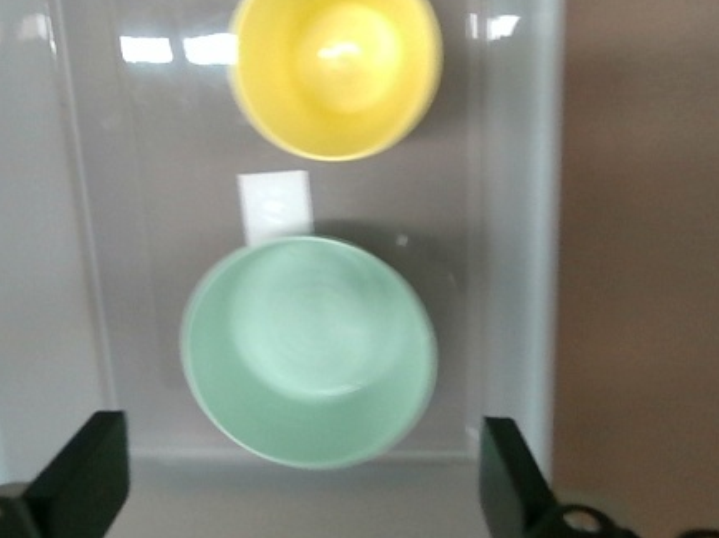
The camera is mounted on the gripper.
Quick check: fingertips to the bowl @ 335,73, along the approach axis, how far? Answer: Around 163 mm forward.
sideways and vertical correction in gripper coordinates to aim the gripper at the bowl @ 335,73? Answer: You'd move 5 mm right and 118 mm up.
